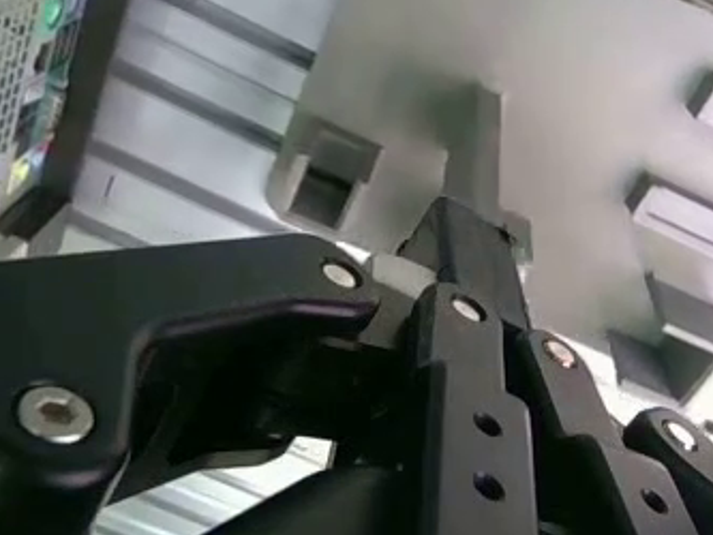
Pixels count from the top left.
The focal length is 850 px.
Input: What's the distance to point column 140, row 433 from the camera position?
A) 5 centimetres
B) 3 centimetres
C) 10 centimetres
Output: C
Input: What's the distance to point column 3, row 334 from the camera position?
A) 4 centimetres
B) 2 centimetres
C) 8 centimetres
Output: C
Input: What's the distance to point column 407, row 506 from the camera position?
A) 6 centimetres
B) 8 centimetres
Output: B
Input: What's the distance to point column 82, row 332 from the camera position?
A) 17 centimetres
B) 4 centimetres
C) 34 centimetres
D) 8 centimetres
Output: D
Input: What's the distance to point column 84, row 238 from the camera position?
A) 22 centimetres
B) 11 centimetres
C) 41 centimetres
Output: C
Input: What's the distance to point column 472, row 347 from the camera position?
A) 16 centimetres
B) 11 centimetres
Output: B
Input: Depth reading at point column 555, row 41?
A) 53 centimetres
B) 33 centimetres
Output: B
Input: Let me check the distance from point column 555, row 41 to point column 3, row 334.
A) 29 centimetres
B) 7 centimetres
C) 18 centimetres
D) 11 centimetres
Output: A
